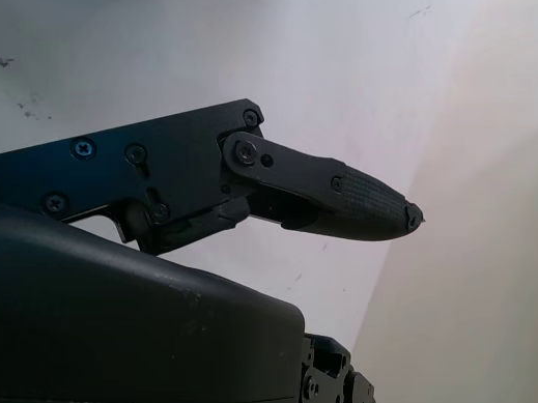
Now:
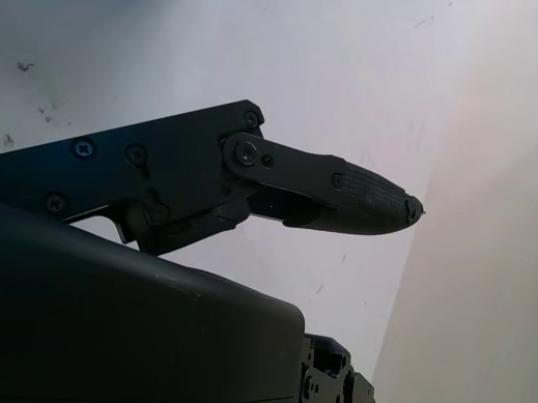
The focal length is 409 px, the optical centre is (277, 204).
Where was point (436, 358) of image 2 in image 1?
[412, 347]
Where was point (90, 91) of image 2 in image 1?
[71, 86]
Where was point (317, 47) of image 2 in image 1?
[306, 41]
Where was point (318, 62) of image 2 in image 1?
[307, 56]
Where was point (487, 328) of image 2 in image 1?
[462, 320]
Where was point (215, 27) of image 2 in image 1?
[201, 21]
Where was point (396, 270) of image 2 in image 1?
[377, 261]
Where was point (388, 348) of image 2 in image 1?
[366, 335]
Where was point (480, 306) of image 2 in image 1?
[457, 298]
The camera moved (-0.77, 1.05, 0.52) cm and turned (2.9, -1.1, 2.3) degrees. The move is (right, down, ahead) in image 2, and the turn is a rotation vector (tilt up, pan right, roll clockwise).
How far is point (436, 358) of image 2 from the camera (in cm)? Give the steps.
In image 1: (412, 347)
Lens distortion: small
Without the rotation = (412, 347) rotated by (-2.9, 1.1, -2.3) degrees = (430, 366)
Disparity in y = 366 - 358 = 8 px, too small to triangulate
Depth by eye: about 52.3 cm
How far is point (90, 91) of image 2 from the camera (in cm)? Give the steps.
In image 1: (71, 86)
Lens distortion: small
Without the rotation = (71, 86) rotated by (-2.9, 1.1, -2.3) degrees = (79, 117)
Disparity in y = 117 - 91 = 26 px
Pixels from centre = 117 - 204 = -87 px
Depth = (focal length * move down - pixels from centre * move ahead) / disparity = (409 * 1.05 - (-87) * 0.52) / 26 = (429.45 - (-45.24)) / 26 = 474.69 / 26 = 18.3 cm
